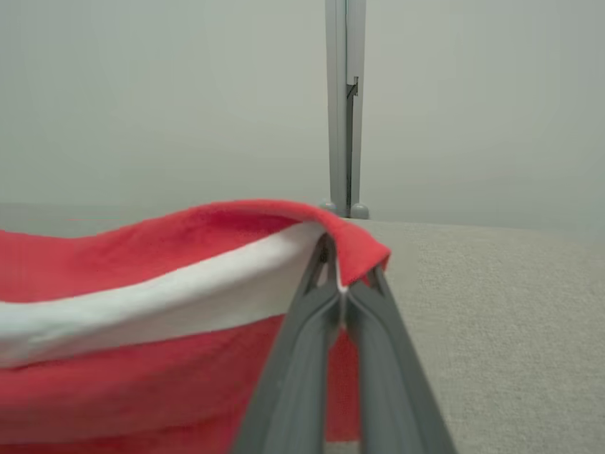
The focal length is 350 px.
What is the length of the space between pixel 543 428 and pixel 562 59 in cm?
58.9

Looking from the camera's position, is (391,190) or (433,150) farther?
(391,190)

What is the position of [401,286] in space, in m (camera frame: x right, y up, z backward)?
(0.094, -0.056, -0.325)

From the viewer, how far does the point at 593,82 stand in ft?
1.71

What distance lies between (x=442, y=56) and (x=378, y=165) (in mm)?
229

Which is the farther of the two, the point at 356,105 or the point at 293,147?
the point at 293,147

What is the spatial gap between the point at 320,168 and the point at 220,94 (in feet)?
0.81

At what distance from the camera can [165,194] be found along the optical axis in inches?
34.23

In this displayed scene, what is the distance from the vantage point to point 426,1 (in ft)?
1.78

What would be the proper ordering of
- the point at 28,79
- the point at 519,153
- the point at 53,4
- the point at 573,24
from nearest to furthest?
1. the point at 573,24
2. the point at 519,153
3. the point at 53,4
4. the point at 28,79

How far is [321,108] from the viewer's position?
0.68 metres

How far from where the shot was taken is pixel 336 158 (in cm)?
71.5

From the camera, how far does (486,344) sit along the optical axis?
0.846 ft

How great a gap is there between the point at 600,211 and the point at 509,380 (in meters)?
0.60

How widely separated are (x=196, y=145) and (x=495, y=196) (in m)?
0.64

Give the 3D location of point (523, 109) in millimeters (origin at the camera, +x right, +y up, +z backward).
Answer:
(393, 210, -574)

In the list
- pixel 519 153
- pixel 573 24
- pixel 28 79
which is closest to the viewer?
pixel 573 24

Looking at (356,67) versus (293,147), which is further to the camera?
(293,147)

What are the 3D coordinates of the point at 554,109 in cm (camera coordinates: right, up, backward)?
(44.4, 20.9, -55.8)

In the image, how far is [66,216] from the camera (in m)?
0.53

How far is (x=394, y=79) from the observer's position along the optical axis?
0.61 meters

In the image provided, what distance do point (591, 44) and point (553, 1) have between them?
95mm

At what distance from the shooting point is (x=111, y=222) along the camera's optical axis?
1.645ft
